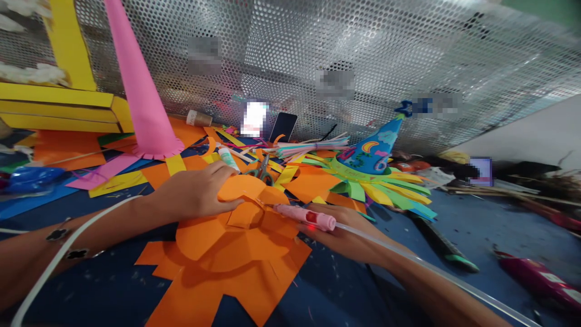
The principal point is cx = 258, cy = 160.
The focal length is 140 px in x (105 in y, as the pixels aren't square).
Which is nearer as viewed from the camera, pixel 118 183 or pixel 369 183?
pixel 118 183

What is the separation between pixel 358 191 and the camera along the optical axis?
32.4 cm

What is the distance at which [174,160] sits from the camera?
13.83 inches

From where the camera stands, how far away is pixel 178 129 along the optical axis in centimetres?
46.2

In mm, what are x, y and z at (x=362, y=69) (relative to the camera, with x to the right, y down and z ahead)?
(767, -898, 1042)

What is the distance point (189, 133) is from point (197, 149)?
0.098 m

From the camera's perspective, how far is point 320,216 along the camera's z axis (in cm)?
19.9

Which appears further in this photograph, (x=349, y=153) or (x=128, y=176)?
(x=349, y=153)

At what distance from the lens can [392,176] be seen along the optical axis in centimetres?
40.6

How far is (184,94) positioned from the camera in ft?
3.774

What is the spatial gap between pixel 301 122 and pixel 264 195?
111.1cm

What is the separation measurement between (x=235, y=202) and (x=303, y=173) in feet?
0.712

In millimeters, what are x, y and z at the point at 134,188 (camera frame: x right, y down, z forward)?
(-243, 72, 275)

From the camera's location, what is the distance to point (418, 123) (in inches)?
24.30

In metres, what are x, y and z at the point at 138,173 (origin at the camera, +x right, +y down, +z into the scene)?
(-0.258, 0.036, 0.301)

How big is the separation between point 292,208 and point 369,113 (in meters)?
1.389

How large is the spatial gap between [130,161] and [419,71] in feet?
6.391

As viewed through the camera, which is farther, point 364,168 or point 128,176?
point 364,168

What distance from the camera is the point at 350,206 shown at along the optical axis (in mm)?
348

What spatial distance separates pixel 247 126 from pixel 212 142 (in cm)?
22.0

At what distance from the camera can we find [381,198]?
305 millimetres
